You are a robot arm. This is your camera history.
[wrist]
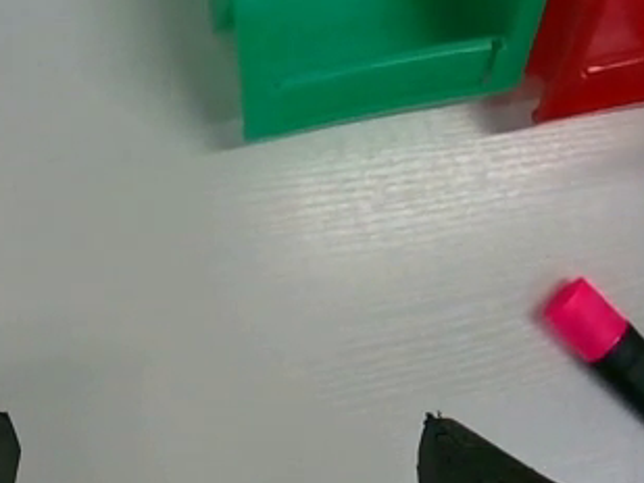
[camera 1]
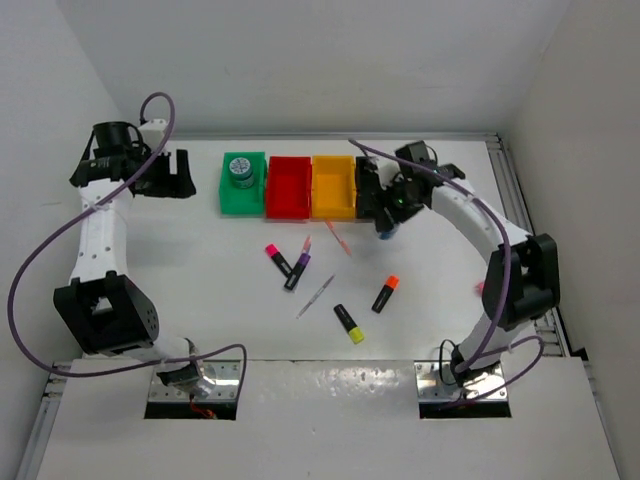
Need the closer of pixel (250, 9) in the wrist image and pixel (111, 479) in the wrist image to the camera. pixel (250, 9) in the wrist image
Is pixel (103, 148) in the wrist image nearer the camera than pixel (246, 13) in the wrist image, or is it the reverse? pixel (246, 13) in the wrist image
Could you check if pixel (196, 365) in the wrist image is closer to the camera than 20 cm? nope
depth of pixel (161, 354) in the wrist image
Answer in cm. 36.2
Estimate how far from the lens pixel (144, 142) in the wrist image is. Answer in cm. 36.1
